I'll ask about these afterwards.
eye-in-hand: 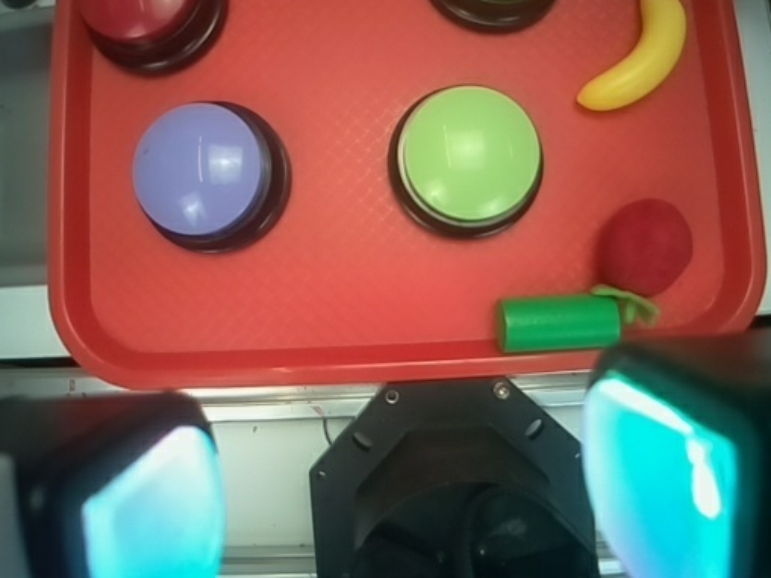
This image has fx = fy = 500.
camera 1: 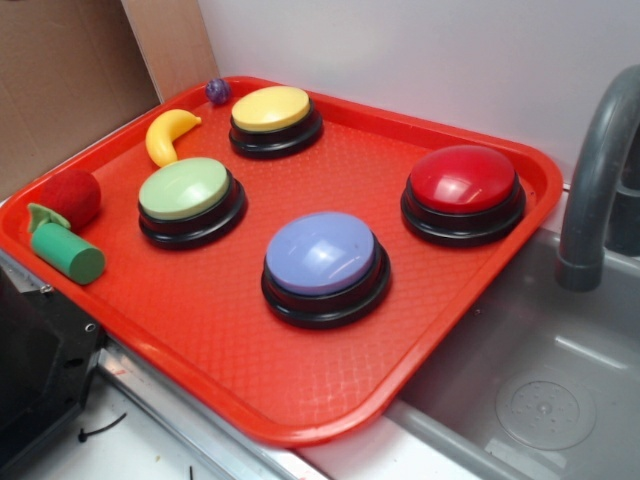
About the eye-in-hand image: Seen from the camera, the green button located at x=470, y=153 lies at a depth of 0.256 meters.
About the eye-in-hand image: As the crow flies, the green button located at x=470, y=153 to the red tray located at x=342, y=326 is 0.121 meters.
